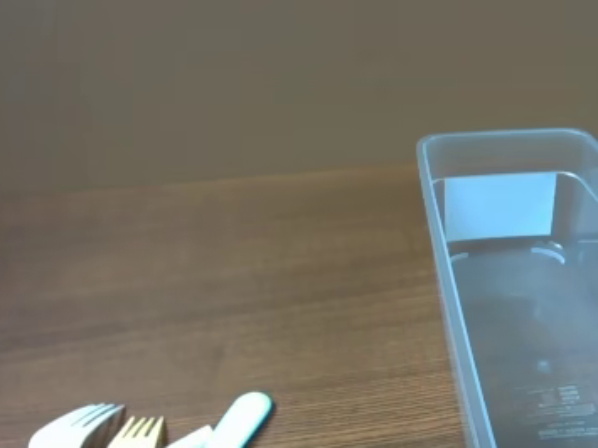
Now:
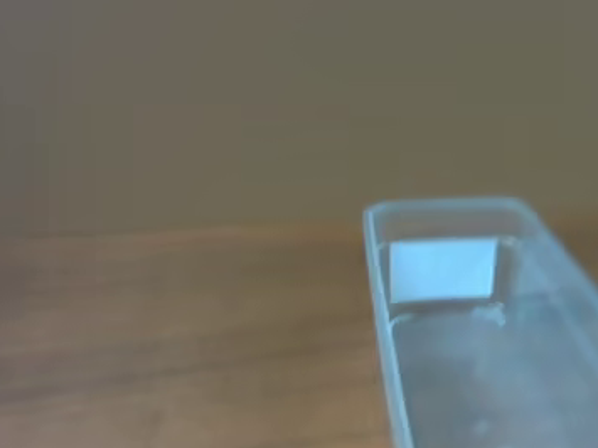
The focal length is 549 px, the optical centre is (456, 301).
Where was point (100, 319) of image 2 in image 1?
[159, 261]
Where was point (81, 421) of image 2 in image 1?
[145, 357]
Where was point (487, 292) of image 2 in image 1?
[547, 229]
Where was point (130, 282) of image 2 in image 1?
[187, 226]
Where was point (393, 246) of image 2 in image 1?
[448, 181]
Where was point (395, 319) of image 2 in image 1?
[453, 255]
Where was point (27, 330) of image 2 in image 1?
[92, 273]
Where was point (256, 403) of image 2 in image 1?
[313, 340]
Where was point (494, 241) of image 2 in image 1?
[553, 175]
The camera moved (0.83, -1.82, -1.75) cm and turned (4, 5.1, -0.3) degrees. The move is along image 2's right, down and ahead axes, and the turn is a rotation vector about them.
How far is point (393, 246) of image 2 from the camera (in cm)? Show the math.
In image 1: (448, 181)
Lens distortion: small
Corrected for the turn = (448, 181) rotated by (-4, -5.1, 0.3) degrees = (400, 220)
Shift in y = 220 - 246 = -26 px
Pixels from centre = 220 - 301 = -81 px
Depth = (focal length * move down - pixels from centre * move ahead) / shift = (549 * (-1.82) - (-81) * (-1.75)) / (-26) = (-999.18 - 141.75) / (-26) = -1140.93 / (-26) = 43.9 cm
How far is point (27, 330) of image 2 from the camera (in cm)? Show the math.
In image 1: (92, 273)
Lens distortion: too large to triangulate
Estimated depth ≈ 42.9 cm
